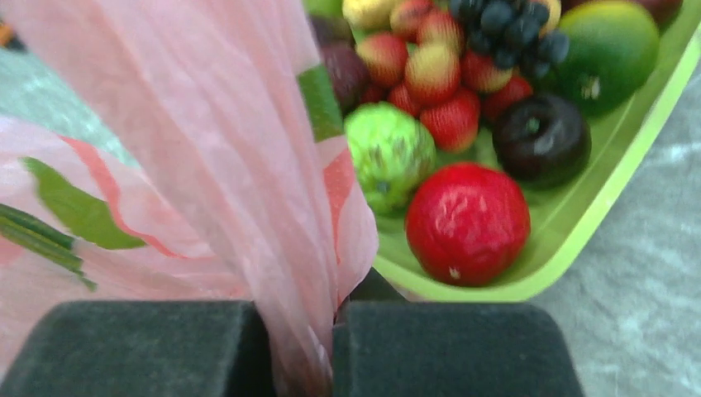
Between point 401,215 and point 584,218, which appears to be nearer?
point 584,218

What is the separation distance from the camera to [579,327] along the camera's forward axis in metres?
0.23

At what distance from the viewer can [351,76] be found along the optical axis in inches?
8.84

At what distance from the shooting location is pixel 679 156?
0.884ft

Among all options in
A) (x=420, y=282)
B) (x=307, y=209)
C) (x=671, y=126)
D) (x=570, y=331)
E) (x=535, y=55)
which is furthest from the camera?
(x=671, y=126)

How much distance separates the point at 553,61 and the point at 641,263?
0.507ft

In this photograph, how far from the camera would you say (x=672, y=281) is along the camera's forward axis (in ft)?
0.78

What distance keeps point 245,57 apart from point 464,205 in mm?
159

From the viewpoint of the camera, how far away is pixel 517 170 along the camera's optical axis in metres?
0.24

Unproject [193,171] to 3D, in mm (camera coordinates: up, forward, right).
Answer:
(5, 64, -29)

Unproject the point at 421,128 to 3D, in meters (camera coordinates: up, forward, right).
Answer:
(0.043, 0.229, 0.041)

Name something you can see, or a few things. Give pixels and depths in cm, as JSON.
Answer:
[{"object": "red apple", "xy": [467, 224], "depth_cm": 19.5}, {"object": "bag", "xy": [249, 165], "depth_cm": 6.7}]

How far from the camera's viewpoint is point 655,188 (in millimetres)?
262

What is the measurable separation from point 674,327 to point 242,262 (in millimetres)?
283

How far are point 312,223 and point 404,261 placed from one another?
18.2 centimetres

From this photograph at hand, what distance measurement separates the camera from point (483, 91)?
0.872 feet

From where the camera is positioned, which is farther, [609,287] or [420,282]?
[609,287]

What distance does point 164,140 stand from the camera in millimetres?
62
